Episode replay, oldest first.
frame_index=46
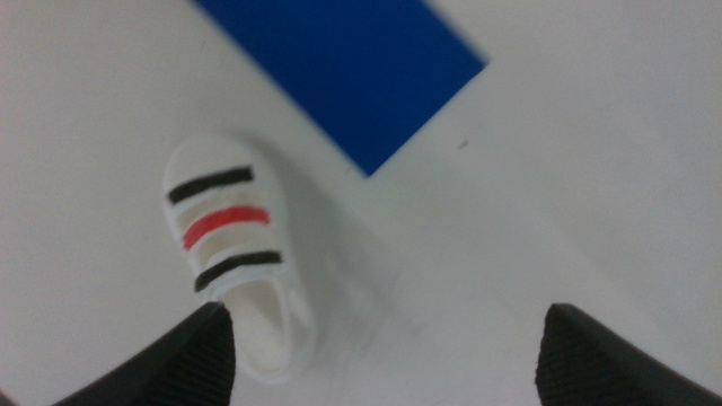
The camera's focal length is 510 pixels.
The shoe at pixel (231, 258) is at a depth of 217 millimetres.
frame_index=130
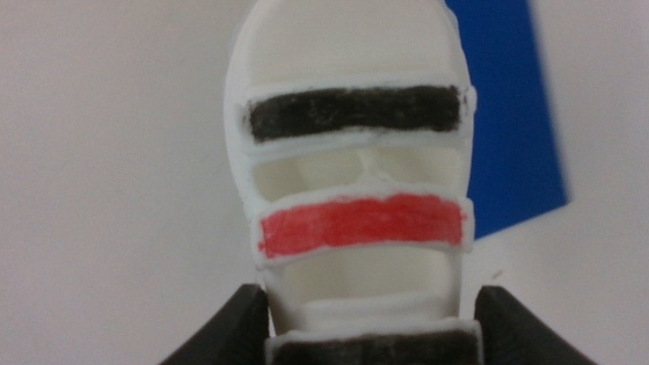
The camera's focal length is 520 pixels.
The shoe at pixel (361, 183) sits 96 millimetres from the camera.
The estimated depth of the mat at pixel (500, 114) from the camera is 253 millimetres.
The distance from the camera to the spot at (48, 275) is 252 millimetres.
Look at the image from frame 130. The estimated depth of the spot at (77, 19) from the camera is 226 millimetres.
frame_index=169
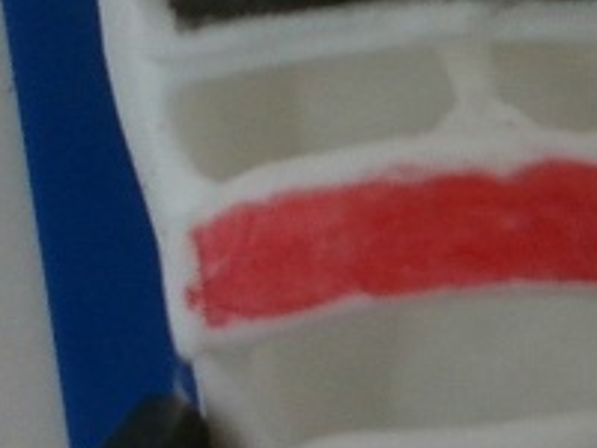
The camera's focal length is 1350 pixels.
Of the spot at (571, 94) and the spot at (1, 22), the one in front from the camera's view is the spot at (571, 94).
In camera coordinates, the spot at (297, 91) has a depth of 103 millimetres.
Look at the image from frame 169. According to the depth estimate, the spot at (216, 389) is 104 millimetres from the camera.
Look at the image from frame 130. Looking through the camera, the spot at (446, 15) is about 234 millimetres away.
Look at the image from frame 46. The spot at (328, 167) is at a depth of 275 millimetres.
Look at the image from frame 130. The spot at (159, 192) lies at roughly 246 millimetres from the camera.
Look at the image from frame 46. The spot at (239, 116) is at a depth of 269 millimetres.
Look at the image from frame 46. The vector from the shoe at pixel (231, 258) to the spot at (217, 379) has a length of 115 millimetres.
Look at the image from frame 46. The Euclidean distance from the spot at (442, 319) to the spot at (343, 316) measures 55 millimetres.
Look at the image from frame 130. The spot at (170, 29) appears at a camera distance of 230 millimetres.
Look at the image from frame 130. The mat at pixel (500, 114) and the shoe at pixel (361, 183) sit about 179 millimetres from each other.
